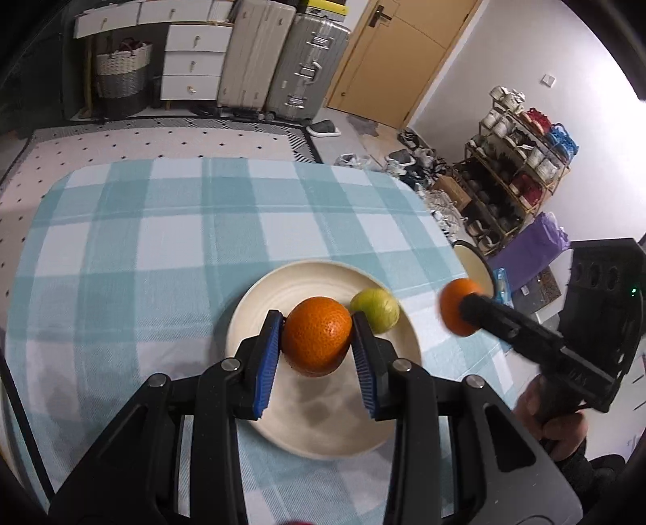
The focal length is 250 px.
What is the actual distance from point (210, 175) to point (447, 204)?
1.723 m

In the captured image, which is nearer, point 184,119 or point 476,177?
point 184,119

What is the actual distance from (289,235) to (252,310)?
0.140 meters

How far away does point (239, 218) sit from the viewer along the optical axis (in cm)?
34.6

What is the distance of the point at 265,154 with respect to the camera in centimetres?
137.9

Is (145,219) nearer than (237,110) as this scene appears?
Yes

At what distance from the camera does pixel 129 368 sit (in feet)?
0.594

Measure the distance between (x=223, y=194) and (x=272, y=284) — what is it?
180 mm

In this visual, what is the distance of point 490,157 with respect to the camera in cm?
153.6

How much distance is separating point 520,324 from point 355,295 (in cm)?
20.3

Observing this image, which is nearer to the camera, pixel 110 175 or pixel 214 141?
pixel 110 175

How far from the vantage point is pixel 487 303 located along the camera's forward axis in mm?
117

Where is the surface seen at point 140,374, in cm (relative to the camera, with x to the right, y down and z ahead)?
(-17.9, 12.4, 18.3)

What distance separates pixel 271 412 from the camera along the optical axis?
0.202m

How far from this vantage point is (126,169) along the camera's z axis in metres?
0.318

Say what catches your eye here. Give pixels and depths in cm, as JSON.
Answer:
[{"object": "cream plate", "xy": [258, 299], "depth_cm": 26.5}, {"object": "checked tablecloth", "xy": [160, 242], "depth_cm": 27.7}, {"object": "green citrus", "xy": [375, 309], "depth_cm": 27.2}]

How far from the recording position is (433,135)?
2.388 m

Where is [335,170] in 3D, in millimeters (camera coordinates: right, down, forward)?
(41, -177, 512)
